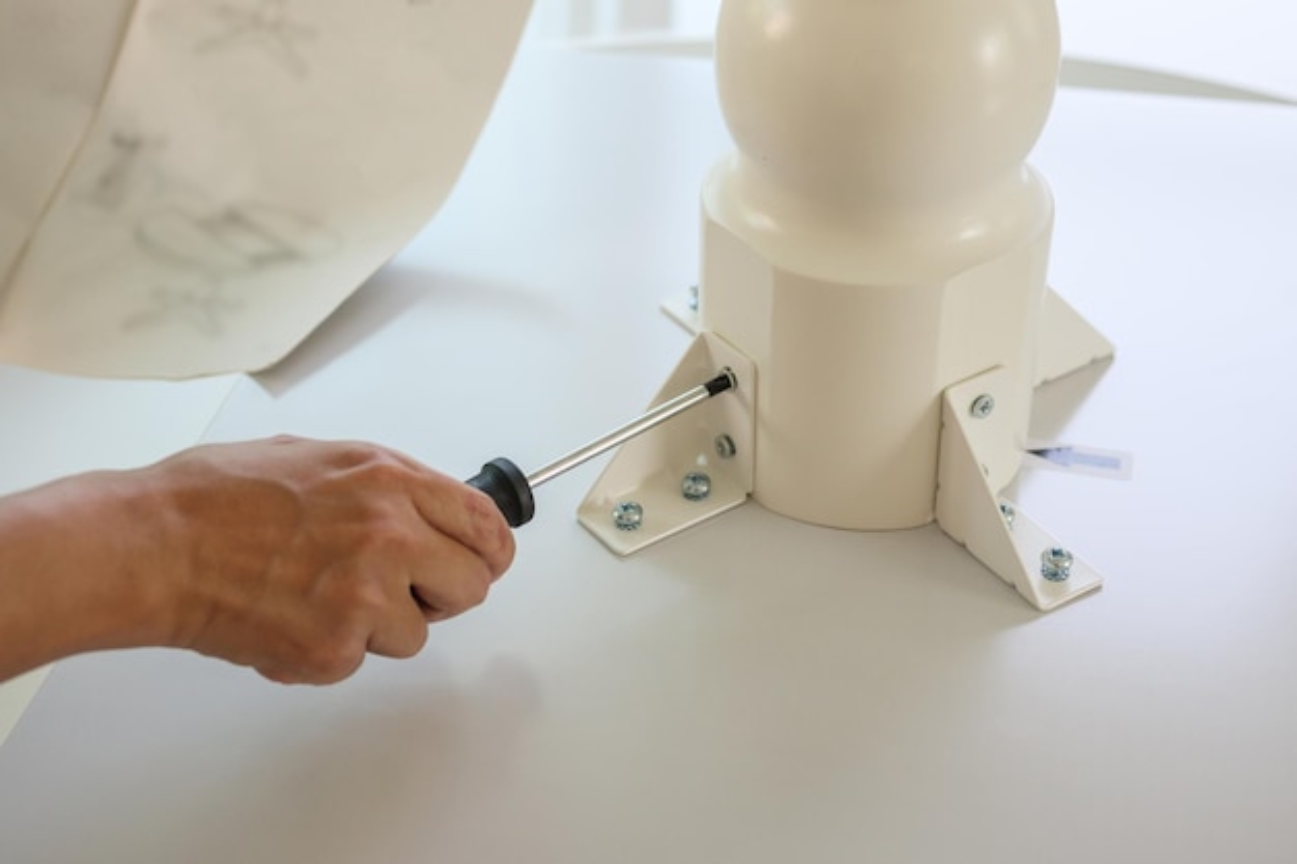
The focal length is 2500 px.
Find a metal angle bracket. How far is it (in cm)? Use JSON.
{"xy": [987, 502], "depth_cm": 79.8}
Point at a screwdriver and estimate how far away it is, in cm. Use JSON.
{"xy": [523, 483], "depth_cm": 78.7}
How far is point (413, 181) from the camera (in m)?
0.97
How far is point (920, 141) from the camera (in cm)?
75.4
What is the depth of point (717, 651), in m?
0.78
